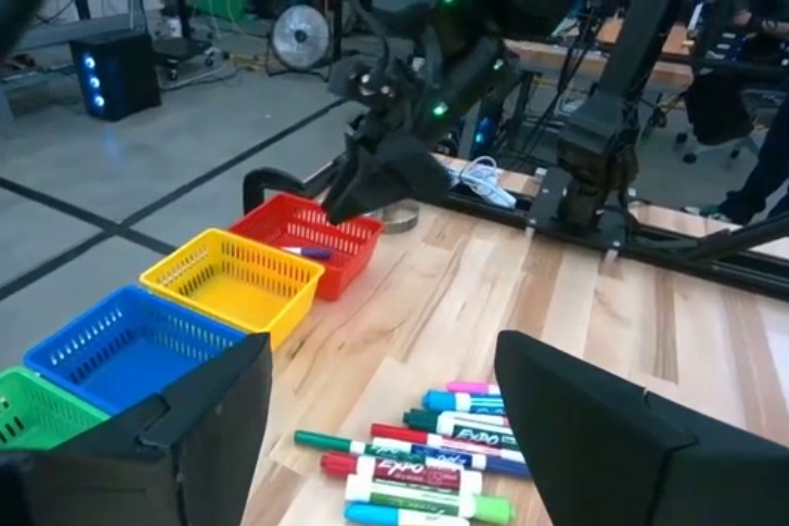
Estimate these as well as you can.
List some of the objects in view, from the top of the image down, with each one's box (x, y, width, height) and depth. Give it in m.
- round floor fan: [267, 4, 64, 69], 3.968 m
- yellow plastic basket: [140, 229, 184, 120], 0.546 m
- blue plastic basket: [25, 287, 220, 128], 0.467 m
- blue marker: [422, 389, 83, 27], 0.417 m
- red marker: [370, 423, 155, 41], 0.397 m
- green marker: [294, 431, 170, 39], 0.387 m
- blue marker: [371, 438, 159, 39], 0.378 m
- red marker: [319, 452, 164, 41], 0.366 m
- green marker: [345, 475, 169, 51], 0.349 m

